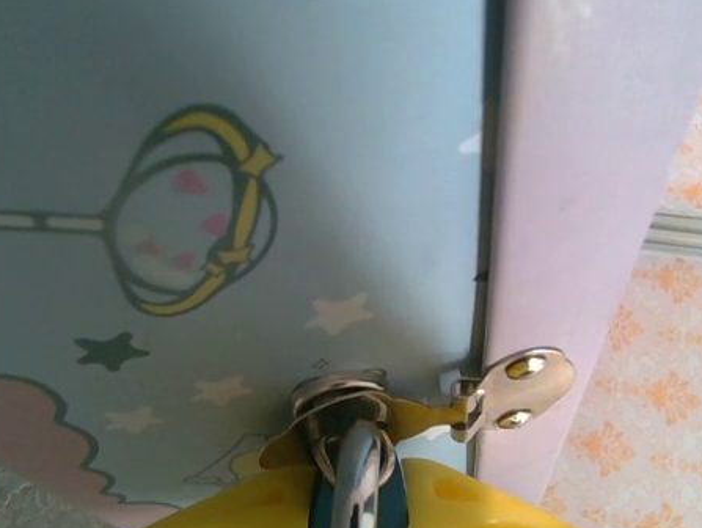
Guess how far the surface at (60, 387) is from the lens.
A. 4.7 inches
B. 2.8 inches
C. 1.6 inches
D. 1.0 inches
B

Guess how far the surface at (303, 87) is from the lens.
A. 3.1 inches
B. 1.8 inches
B

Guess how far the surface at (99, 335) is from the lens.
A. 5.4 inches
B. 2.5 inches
B

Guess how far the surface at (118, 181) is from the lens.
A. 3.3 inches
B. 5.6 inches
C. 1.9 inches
C

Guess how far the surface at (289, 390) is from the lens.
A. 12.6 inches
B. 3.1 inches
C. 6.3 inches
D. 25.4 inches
B

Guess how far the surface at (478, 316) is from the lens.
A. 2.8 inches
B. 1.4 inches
A

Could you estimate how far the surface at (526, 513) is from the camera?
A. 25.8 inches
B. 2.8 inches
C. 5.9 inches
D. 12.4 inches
B

